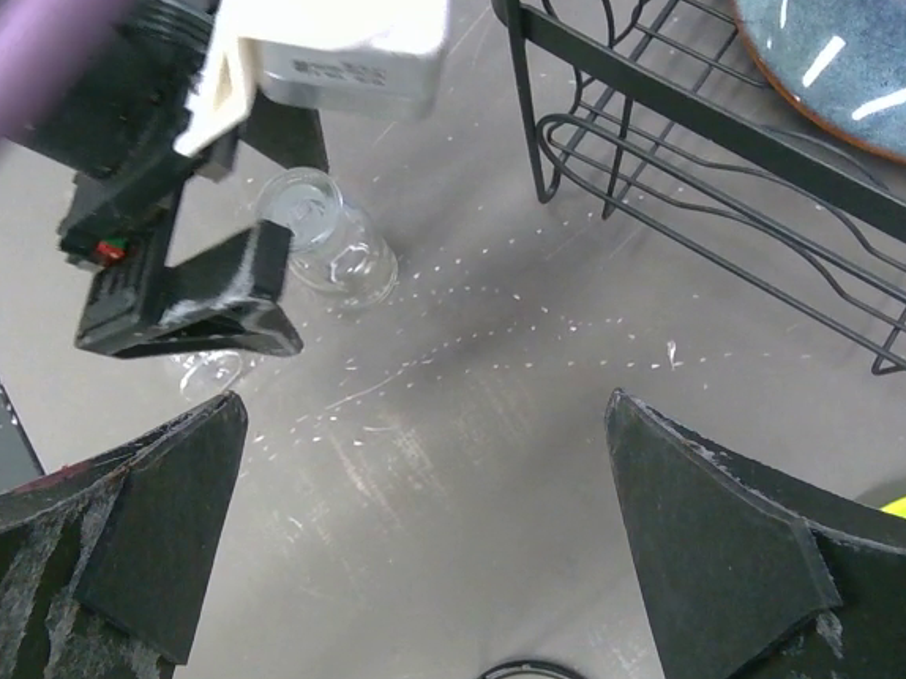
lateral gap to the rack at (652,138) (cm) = right: 12
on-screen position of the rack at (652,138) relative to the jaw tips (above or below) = above
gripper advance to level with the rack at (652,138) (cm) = 21
